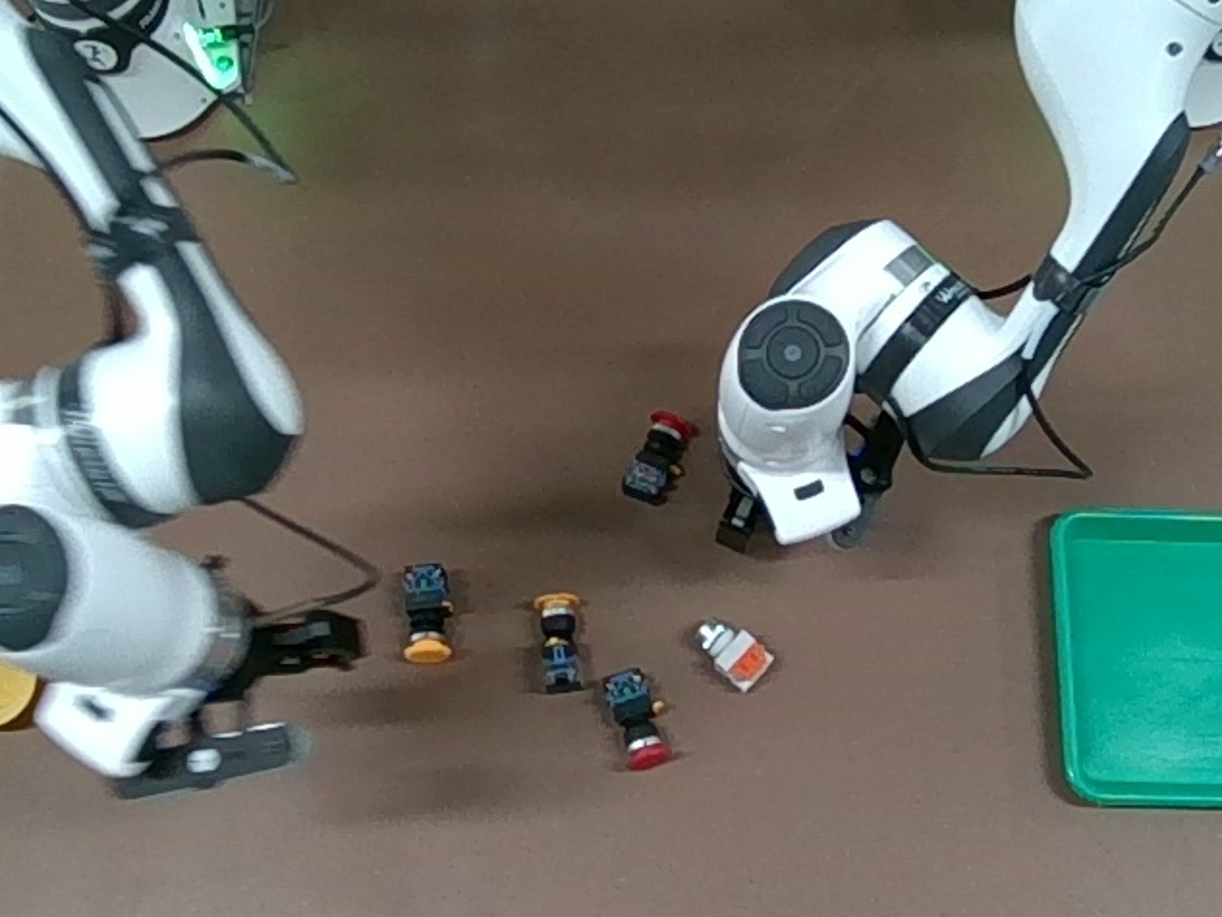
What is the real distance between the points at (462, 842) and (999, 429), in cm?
54.8
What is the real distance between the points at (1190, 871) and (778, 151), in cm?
75.9
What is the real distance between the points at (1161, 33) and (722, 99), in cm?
65.5
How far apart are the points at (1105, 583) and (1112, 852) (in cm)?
22.9
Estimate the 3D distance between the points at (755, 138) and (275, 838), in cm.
79.6
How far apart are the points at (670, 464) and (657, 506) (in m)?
0.041
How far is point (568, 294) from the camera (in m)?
1.208
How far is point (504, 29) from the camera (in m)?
1.307
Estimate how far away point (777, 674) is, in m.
1.073
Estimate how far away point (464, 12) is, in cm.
132.8
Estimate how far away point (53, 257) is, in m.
1.233
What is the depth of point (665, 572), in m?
1.109
